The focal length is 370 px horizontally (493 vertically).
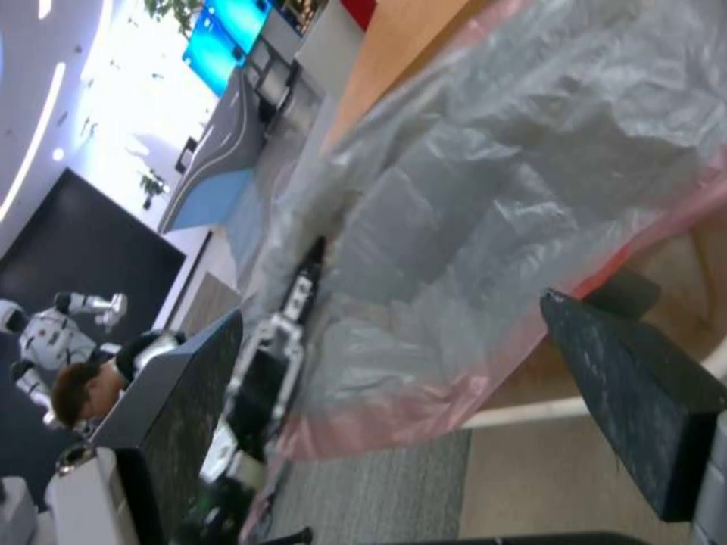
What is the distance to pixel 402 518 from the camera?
0.73 metres

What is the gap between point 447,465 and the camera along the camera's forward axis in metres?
0.70

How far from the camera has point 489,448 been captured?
0.65 m

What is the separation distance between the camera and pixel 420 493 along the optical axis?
0.72 m

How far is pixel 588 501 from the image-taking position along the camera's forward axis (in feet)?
1.65

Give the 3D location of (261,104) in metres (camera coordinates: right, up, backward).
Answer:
(-1.652, 2.036, -5.931)

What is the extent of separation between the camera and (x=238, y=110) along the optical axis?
5706 millimetres

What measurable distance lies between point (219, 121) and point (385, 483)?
5740 millimetres

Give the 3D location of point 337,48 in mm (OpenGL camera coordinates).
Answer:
(-81, 504, -1099)

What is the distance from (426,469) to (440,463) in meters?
0.04

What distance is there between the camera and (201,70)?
5.75 m

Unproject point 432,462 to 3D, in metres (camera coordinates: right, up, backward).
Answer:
(0.134, -0.280, -0.730)

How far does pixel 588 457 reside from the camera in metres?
0.52

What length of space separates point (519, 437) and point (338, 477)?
0.50 m

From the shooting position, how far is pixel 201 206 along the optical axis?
5.63 meters

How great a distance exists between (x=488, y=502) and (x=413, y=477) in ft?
0.59
